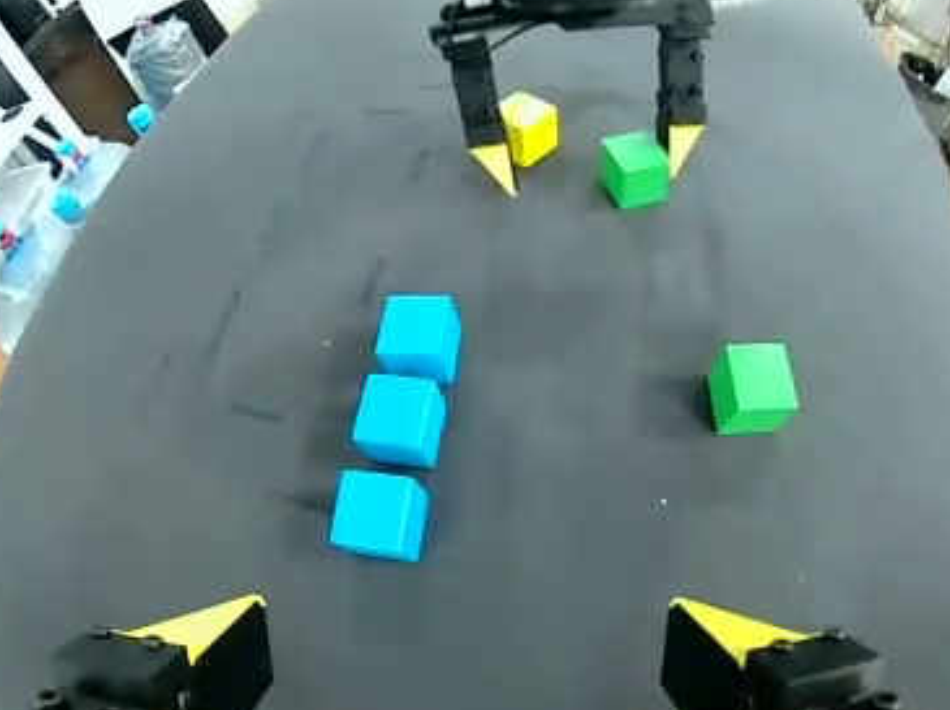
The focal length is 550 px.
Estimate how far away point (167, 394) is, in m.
0.281
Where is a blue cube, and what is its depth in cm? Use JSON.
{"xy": [378, 511], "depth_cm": 20.7}
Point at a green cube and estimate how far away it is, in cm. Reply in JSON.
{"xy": [633, 159], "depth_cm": 25.9}
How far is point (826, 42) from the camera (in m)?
0.342
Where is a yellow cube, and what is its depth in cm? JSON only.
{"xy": [534, 123], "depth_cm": 28.0}
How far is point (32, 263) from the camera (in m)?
0.988
